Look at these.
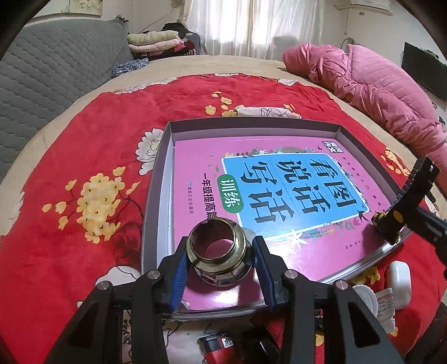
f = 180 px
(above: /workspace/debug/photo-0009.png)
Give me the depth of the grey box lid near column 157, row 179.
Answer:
Relative to the camera, the grey box lid near column 157, row 179 sits at a depth of 6.0 in.
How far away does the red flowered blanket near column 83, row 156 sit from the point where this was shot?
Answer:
The distance between the camera and the red flowered blanket near column 83, row 156 comes out to 8.1 in.
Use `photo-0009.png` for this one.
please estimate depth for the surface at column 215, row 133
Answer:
The z-distance from the camera to the surface at column 215, row 133 is 9.5 in.
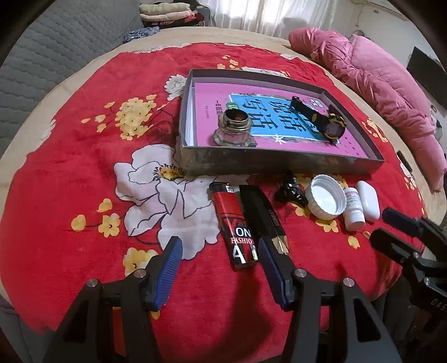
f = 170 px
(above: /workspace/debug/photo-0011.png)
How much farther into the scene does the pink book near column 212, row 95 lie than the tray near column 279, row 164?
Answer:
The depth gap between the tray near column 279, row 164 and the farther pink book near column 212, row 95 is 3.1 in.
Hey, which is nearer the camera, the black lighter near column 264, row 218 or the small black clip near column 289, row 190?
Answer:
Looking at the black lighter near column 264, row 218 and the small black clip near column 289, row 190, the camera sits closer to the black lighter.
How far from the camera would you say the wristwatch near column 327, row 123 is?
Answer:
The wristwatch near column 327, row 123 has a depth from the camera of 7.7 in.
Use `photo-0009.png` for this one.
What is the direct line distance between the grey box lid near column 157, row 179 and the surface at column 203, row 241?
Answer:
Taking depth into account, the grey box lid near column 157, row 179 and the surface at column 203, row 241 are 3.0 in apart.
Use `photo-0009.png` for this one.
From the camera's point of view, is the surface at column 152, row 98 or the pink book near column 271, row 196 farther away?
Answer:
Of the pink book near column 271, row 196 and the surface at column 152, row 98, the camera is farther from the surface at column 152, row 98.
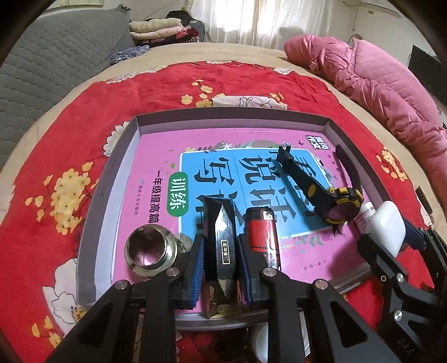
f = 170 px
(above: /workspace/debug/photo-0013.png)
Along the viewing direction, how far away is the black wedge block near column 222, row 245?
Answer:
The black wedge block near column 222, row 245 has a depth from the camera of 4.1 in.
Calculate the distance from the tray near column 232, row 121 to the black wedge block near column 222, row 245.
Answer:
distance from the tray near column 232, row 121 to the black wedge block near column 222, row 245 is roughly 6.9 in
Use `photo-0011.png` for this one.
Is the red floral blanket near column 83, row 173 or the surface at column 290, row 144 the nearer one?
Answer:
Of the red floral blanket near column 83, row 173 and the surface at column 290, row 144, the shallower in depth is the red floral blanket near column 83, row 173.
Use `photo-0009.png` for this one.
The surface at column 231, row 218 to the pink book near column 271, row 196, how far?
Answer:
The distance separating the surface at column 231, row 218 and the pink book near column 271, row 196 is roughly 1.9 in.
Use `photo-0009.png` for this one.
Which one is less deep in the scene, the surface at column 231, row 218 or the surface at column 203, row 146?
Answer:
Of the surface at column 231, row 218 and the surface at column 203, row 146, nearest the camera position is the surface at column 231, row 218.
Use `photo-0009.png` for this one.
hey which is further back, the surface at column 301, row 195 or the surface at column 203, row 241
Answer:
Between the surface at column 301, row 195 and the surface at column 203, row 241, the one lying at greater depth is the surface at column 301, row 195.
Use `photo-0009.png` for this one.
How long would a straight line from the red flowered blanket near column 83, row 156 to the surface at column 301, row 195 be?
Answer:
Going straight from the red flowered blanket near column 83, row 156 to the surface at column 301, row 195 covers 12.1 in.
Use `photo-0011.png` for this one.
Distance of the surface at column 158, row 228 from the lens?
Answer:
As far as I can tell, the surface at column 158, row 228 is 5.2 in from the camera.
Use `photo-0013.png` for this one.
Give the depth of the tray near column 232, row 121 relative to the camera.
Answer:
The image puts the tray near column 232, row 121 at a depth of 8.6 in.
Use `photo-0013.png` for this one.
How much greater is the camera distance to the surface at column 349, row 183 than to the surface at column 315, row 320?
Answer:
Taking the surface at column 315, row 320 as the reference, the surface at column 349, row 183 is farther away by 5.0 in.
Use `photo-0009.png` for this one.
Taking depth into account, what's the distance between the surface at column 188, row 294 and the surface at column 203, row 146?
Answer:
Going straight from the surface at column 188, row 294 to the surface at column 203, row 146 covers 7.0 in.
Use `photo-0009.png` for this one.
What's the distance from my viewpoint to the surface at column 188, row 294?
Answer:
Seen from the camera, the surface at column 188, row 294 lies at a depth of 4.0 in.
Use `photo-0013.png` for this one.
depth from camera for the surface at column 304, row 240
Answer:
The surface at column 304, row 240 has a depth from the camera of 5.2 in.
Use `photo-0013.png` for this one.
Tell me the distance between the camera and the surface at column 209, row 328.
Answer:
The camera sees the surface at column 209, row 328 at a depth of 2.9 in.
